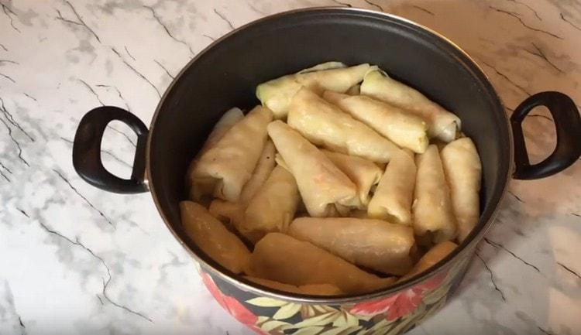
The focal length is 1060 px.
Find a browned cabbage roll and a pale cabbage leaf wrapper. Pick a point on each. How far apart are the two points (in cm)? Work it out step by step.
Browned cabbage roll: pixel (308, 265), depth ~ 65.8 cm
Pale cabbage leaf wrapper: pixel (359, 240), depth ~ 67.4 cm
Offset across the image ~ 3.6 cm
Depth offset = 67.4 - 65.8 = 1.6 cm
Straight-line distance = sqrt(offset across the image**2 + depth offset**2) = sqrt(3.6**2 + 1.6**2) = 3.9 cm
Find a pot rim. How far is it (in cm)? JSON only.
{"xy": [331, 300], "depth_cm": 59.0}
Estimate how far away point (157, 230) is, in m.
0.765
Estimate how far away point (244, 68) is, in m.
0.755
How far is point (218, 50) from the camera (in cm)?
72.5
